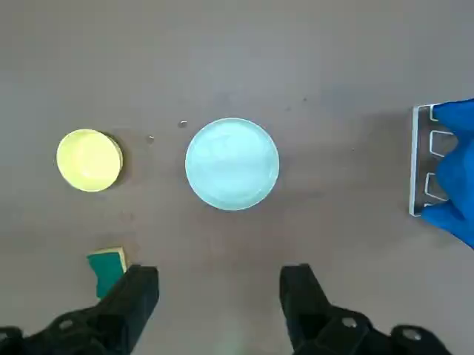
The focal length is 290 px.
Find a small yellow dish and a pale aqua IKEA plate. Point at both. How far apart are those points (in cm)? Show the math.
Small yellow dish: pixel (89, 158), depth ≈ 57.1 cm
Pale aqua IKEA plate: pixel (232, 162), depth ≈ 57.9 cm
Offset across the image ≈ 28.7 cm
Depth offset = 57.9 − 57.1 = 0.8 cm
Straight-line distance = √(offset across the image² + depth offset²) = √(28.7² + 0.8²) = 28.7 cm
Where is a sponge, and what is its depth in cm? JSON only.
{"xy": [107, 262], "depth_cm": 59.9}
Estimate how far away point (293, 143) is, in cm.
57.3
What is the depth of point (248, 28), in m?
0.524
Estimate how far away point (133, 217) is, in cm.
60.6
